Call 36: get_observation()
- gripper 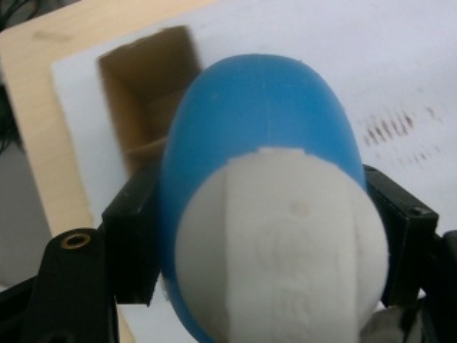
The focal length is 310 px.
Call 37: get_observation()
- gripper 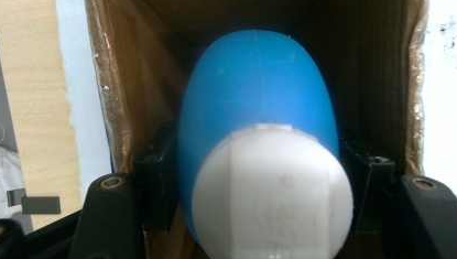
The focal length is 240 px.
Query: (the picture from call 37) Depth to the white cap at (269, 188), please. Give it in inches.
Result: 2.2 inches
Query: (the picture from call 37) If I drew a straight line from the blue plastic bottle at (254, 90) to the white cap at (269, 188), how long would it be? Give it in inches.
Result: 1.1 inches
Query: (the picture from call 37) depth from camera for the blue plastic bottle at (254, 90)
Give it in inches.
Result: 2.7 inches
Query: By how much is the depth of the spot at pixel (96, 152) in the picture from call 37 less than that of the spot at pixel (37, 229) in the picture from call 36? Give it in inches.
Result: 35.6 inches
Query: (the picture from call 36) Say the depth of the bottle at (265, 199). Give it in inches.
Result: 2.2 inches
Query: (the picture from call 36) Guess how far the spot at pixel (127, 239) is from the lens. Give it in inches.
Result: 2.8 inches
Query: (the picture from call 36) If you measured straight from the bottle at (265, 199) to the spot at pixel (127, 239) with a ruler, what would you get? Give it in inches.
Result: 1.3 inches
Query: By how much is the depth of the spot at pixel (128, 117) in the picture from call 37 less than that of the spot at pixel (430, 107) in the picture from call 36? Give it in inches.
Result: 14.3 inches
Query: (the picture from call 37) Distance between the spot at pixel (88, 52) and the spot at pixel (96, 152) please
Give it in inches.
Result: 4.1 inches
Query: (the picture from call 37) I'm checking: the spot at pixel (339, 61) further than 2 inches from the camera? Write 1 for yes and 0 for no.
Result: 1
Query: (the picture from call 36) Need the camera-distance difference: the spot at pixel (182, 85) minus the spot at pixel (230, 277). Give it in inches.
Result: 15.2 inches
